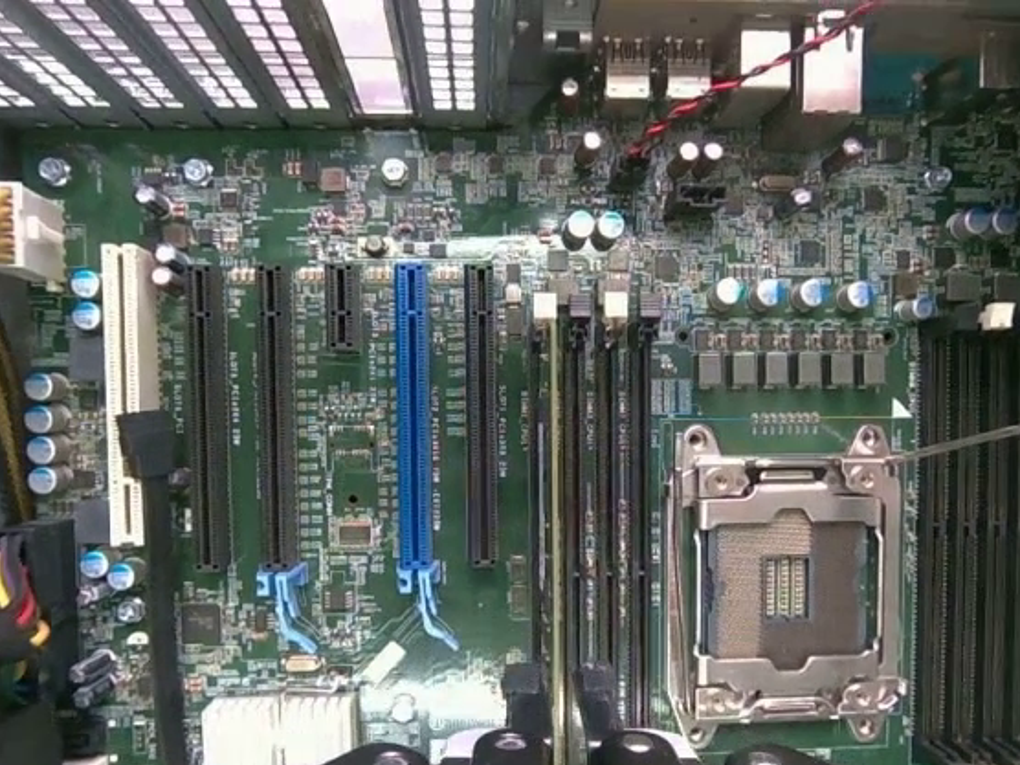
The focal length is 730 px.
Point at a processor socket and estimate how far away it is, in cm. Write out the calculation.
Position in the image: (784, 545)
Endpoints: (781, 457), (787, 719)
Apparent size = sqrt((787 - 781)^2 + (719 - 457)^2) = 262 px
Physical size ≈ 8.3 cm
Distance from the camera = focal length * physical size / apparent size = 730 * 8.3 / 262 = 23.1 cm
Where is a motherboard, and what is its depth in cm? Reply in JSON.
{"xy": [514, 402], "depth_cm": 22.2}
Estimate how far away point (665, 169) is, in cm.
22.2
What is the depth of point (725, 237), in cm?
22.4
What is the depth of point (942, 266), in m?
0.229
